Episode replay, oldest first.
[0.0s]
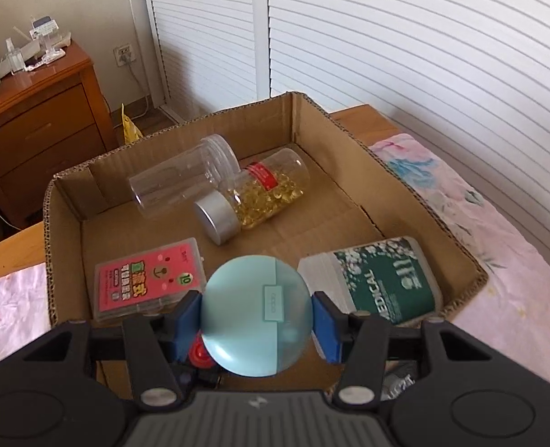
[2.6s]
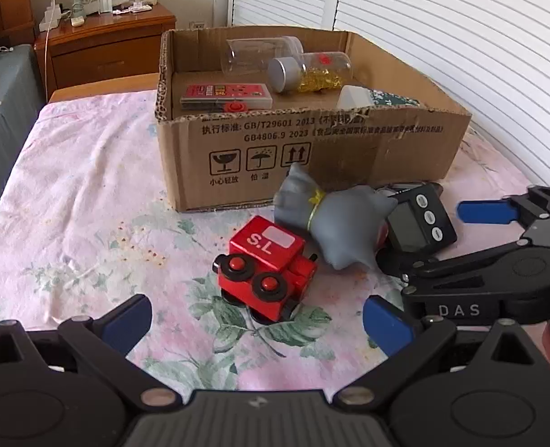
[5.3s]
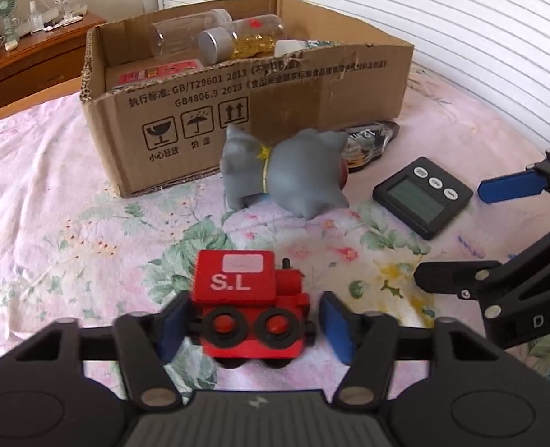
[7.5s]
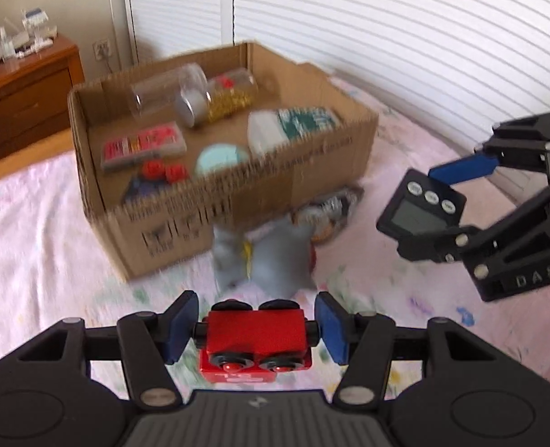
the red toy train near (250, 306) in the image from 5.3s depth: 13.2 centimetres.
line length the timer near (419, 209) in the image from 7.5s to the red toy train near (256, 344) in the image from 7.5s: 14.7 centimetres.
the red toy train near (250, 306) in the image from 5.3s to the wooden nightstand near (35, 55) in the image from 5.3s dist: 107.3 centimetres.
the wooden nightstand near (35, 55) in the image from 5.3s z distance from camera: 72.8 centimetres.
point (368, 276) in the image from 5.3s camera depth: 17.8 centimetres.
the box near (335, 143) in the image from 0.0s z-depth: 29.0 centimetres.
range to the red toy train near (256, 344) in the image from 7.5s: 12.4 centimetres.
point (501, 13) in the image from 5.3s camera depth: 33.7 centimetres.
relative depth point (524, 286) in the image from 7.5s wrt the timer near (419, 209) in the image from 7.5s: -9.7 centimetres.
